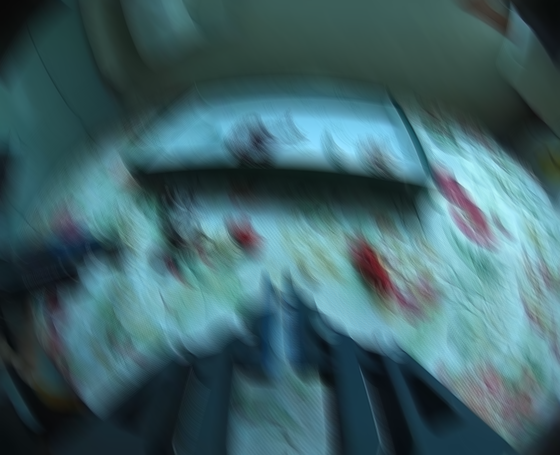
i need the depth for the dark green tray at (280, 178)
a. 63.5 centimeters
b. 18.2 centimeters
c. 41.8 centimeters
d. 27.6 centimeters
b
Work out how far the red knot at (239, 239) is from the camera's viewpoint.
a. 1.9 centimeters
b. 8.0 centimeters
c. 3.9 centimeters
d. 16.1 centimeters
d
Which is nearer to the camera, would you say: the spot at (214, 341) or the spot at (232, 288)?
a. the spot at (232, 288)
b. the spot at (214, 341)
b
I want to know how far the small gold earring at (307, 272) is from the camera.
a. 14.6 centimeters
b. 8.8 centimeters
a
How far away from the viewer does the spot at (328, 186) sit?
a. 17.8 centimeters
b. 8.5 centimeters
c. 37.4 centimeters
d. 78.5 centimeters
a
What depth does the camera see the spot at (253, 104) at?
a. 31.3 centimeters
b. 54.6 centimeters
a
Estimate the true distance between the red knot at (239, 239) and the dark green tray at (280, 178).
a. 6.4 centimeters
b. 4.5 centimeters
a
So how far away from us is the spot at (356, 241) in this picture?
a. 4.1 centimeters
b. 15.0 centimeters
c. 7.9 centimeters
b
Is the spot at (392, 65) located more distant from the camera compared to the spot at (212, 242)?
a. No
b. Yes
b
